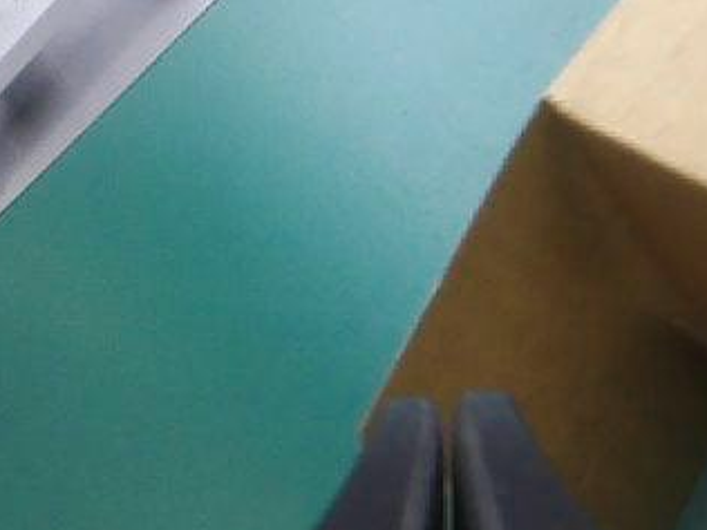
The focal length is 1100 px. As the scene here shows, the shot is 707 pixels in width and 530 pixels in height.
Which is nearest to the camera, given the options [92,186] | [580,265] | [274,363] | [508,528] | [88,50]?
[508,528]

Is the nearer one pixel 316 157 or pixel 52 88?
pixel 316 157

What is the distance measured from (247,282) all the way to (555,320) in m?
0.276

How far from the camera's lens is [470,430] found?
10.8 cm

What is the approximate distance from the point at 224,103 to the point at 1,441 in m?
0.214

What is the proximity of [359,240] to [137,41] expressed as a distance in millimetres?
1779

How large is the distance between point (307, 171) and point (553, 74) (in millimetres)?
137

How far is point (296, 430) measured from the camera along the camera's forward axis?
0.506m

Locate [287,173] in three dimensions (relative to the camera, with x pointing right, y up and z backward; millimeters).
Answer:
(-34, 48, -573)

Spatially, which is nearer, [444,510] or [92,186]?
[444,510]

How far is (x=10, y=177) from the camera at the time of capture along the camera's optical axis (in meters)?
2.234

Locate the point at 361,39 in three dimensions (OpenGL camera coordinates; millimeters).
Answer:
(4, 121, -584)

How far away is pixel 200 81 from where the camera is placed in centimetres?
64.0

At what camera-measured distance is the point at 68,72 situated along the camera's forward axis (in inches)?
89.96

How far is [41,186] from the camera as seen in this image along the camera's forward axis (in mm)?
678

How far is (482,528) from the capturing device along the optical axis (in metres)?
0.092

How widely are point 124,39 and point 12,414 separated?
5.660 ft

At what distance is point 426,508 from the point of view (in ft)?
0.313

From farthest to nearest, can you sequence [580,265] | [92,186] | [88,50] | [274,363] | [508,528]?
[88,50] → [92,186] → [274,363] → [580,265] → [508,528]

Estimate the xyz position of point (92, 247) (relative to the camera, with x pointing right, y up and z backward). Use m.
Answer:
(-0.145, 0.011, -0.632)

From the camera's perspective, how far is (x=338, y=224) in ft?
1.774

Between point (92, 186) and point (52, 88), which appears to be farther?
point (52, 88)

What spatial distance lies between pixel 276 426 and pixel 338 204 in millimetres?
111
